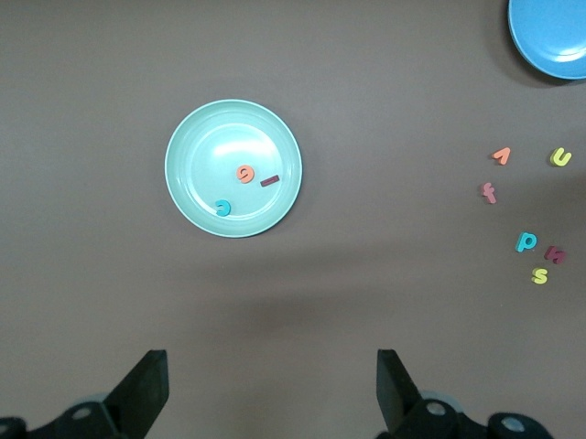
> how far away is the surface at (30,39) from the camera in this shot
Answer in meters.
0.511 m
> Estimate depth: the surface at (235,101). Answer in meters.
0.504 m
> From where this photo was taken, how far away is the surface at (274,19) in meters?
0.510 m
